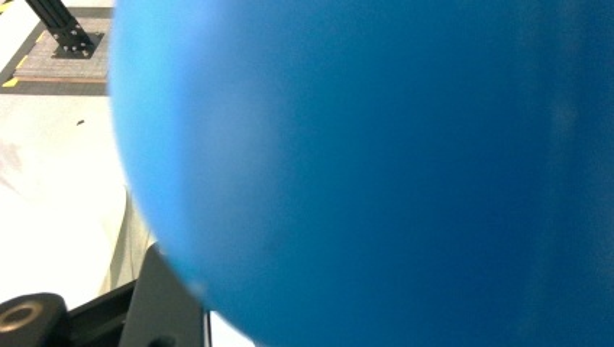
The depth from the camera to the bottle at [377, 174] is 0.052 m.
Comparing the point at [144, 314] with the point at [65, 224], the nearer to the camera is the point at [144, 314].
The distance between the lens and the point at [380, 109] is 0.050 m.
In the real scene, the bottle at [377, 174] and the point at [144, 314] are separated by 0.055 m, point to point.
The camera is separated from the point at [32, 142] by 0.383 m.
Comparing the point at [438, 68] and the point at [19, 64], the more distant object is the point at [19, 64].
